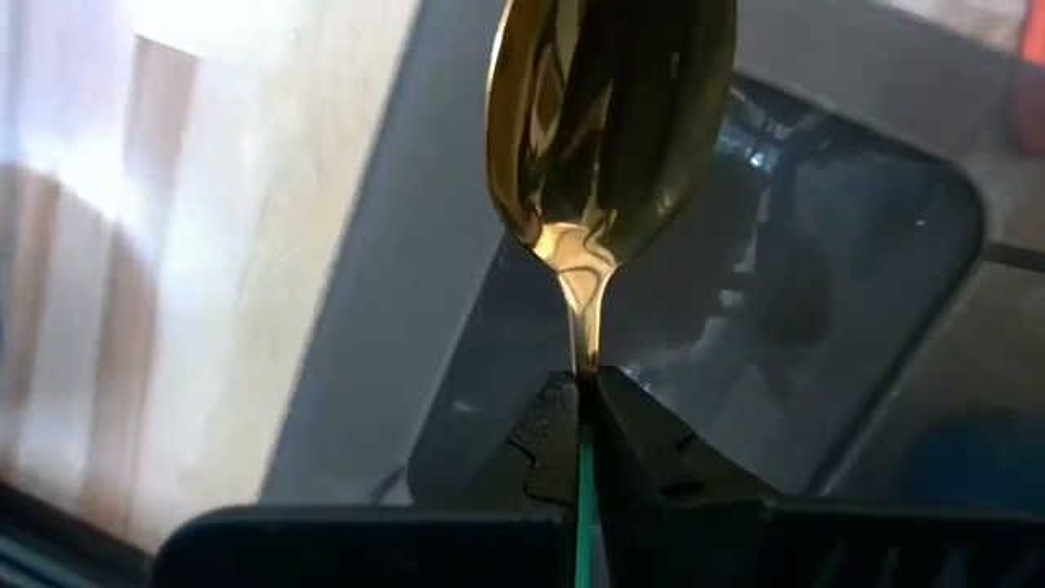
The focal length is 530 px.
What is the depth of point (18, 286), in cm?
21.1
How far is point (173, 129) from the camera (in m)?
0.182
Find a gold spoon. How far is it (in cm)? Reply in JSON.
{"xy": [611, 67], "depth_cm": 9.5}
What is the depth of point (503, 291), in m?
0.172
